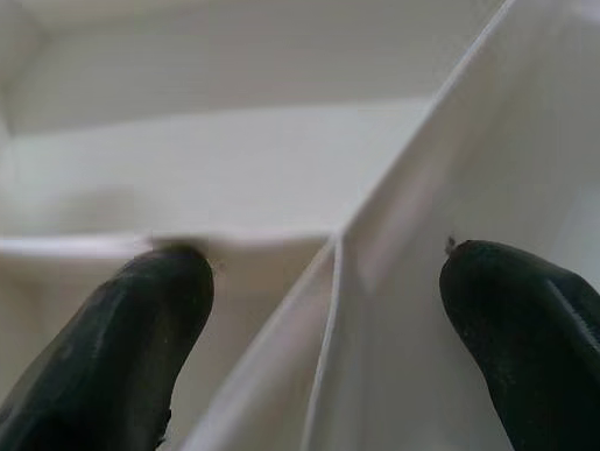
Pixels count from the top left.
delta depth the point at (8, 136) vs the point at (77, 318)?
~0.14 meters

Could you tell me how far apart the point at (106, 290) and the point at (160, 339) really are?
~0.01 meters

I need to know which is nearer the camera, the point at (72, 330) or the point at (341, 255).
The point at (72, 330)

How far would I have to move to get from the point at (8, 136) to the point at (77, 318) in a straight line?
~0.17 meters

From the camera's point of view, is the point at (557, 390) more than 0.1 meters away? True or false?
False

